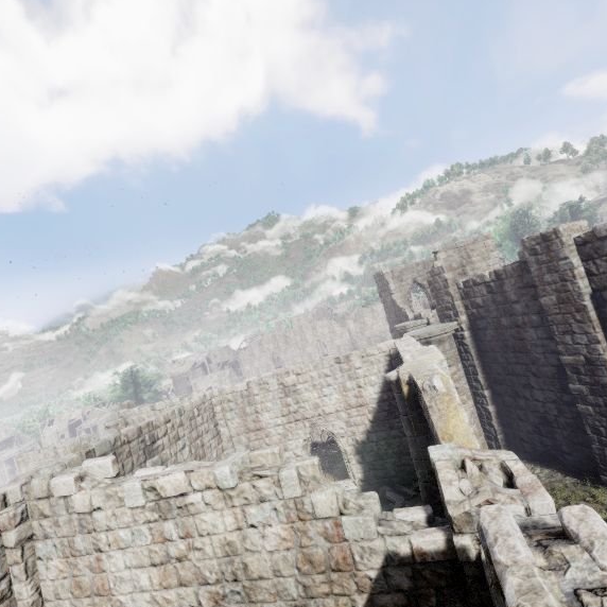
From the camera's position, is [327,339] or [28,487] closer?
[28,487]

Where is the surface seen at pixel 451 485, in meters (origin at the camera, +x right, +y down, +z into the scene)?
(2.23, 2.77, 5.07)

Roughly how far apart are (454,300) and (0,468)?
338 feet

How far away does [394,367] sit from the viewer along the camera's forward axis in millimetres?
14233

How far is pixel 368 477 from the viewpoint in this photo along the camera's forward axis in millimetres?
14841

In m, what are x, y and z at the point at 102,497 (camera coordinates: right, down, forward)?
(-4.01, 3.88, 6.48)

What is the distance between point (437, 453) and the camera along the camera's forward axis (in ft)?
18.8

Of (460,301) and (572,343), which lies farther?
(460,301)

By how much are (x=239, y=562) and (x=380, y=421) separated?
9.96 meters

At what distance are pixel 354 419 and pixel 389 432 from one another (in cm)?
156

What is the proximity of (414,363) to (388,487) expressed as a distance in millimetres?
7529

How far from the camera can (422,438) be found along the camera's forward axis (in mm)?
9236

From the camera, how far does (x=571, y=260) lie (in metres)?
10.3

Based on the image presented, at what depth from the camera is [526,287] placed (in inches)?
482

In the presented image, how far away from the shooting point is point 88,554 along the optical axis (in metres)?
6.53

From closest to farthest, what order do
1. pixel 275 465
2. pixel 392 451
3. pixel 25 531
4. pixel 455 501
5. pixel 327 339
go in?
pixel 455 501 → pixel 275 465 → pixel 25 531 → pixel 392 451 → pixel 327 339

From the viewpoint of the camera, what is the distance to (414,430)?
9.48 metres

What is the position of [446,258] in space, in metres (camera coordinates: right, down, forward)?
(9.03, -2.76, 21.98)

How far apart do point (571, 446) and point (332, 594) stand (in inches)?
438

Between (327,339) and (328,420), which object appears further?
(327,339)

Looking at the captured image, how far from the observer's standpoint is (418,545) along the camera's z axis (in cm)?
511

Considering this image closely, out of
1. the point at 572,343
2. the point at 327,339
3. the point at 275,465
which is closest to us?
the point at 275,465

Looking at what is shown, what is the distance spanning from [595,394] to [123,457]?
1467 cm
